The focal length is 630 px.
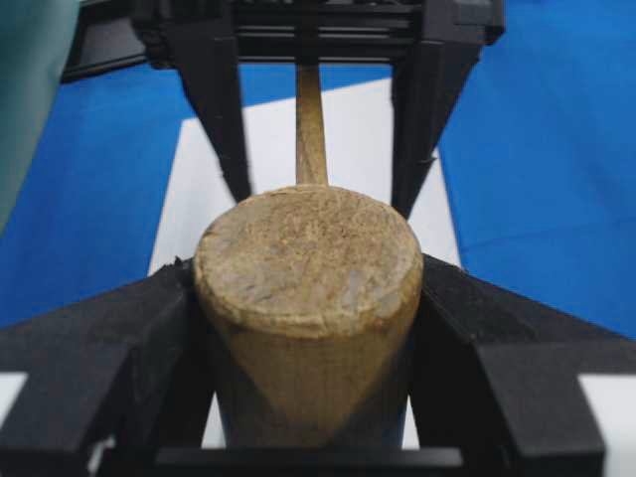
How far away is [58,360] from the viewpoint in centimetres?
9.1

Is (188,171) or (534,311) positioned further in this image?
(188,171)

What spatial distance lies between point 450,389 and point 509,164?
35.7 centimetres

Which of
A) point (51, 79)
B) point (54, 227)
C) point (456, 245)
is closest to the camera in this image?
point (456, 245)

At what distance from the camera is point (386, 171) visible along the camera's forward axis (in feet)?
1.506

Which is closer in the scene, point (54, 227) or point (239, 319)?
point (239, 319)

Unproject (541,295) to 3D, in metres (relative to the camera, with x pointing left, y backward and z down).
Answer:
(-0.133, -0.360, 0.034)

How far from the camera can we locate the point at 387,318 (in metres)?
0.101

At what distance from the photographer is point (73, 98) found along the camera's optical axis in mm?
650

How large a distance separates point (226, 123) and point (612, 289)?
0.253 m

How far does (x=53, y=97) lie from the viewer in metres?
0.651

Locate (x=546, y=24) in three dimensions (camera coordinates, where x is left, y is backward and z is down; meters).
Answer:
(-0.203, -0.536, -0.180)

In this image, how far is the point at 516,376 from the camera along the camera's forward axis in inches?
3.45

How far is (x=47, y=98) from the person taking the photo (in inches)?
25.19

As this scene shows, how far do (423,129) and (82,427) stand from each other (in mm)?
159

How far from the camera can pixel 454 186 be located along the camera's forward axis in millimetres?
434

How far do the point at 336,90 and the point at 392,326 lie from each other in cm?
46.0

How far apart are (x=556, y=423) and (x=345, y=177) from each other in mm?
394

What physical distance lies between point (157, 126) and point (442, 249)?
0.996 ft

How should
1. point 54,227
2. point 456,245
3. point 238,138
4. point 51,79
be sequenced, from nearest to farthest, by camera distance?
point 238,138 → point 456,245 → point 54,227 → point 51,79

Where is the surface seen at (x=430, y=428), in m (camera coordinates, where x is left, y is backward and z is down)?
(-0.023, -0.120, 0.037)

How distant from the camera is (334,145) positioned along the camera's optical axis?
493 mm
